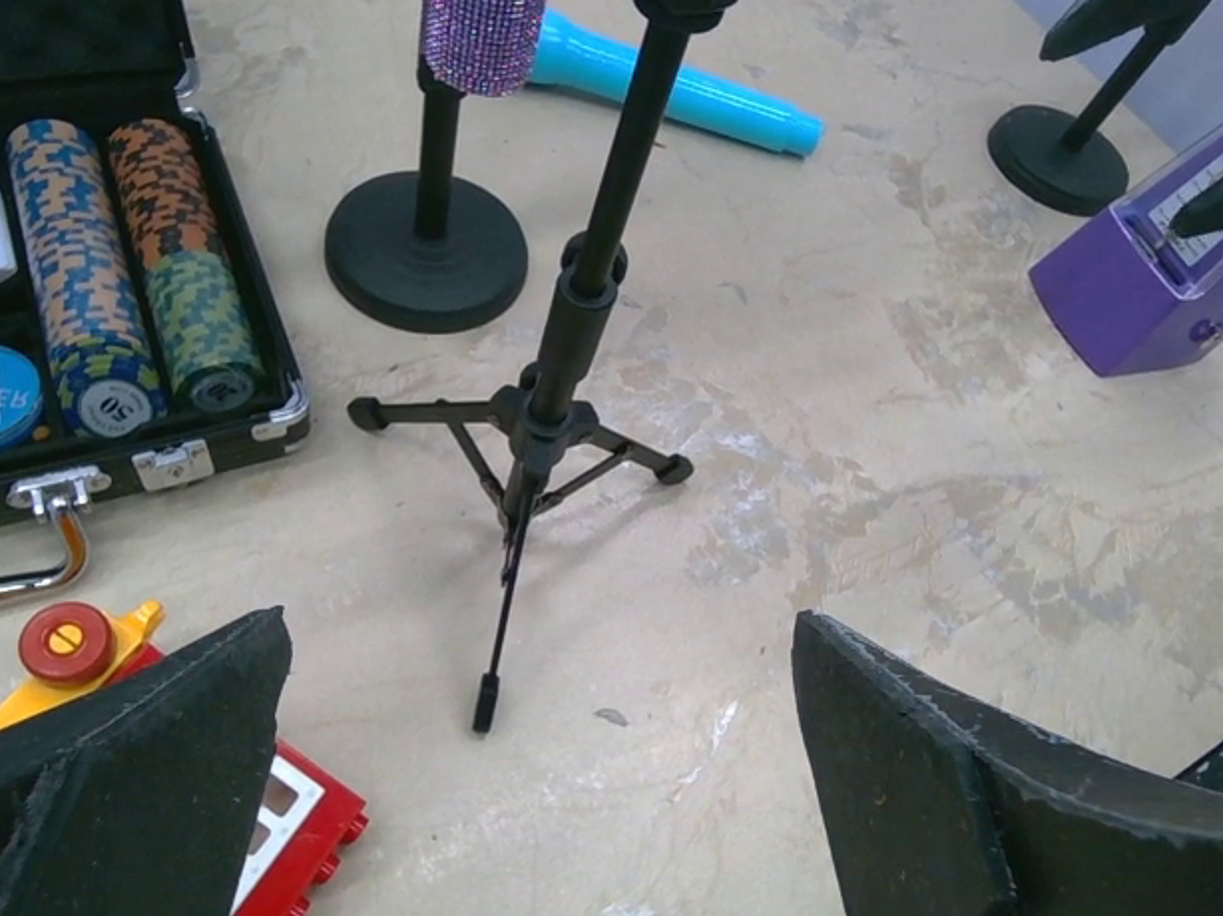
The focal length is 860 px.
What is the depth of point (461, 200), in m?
0.482
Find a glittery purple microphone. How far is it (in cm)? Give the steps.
Location: (471, 40)
Edges: (421, 48), (536, 48)
Size in pixels = 536 - 421 = 115 px
Physical size ≈ 3.8 cm
Depth = focal length · physical size / size in pixels = 860 · 3.8 / 115 = 28.4 cm
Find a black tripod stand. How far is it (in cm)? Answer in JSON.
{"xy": [546, 423], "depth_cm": 31.4}
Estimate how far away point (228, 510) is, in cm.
37.6
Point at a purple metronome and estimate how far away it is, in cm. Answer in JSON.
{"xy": [1152, 293], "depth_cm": 50.6}
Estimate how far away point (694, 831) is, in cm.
34.9
